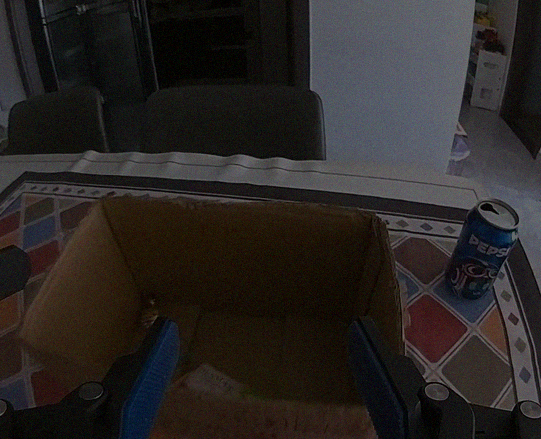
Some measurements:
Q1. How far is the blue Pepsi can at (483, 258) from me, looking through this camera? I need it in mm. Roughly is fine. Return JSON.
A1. {"value_mm": 311}

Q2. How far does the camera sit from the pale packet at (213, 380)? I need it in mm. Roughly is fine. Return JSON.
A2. {"value_mm": 271}

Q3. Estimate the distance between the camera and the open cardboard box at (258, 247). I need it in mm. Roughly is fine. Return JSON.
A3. {"value_mm": 279}

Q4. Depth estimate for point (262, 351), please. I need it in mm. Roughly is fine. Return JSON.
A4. {"value_mm": 313}

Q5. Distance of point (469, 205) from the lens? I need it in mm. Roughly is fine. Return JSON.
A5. {"value_mm": 499}

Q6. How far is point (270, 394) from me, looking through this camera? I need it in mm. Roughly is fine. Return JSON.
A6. {"value_mm": 277}

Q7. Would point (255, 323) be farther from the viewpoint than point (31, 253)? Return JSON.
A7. {"value": false}

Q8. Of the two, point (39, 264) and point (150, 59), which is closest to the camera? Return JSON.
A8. {"value": "point (39, 264)"}

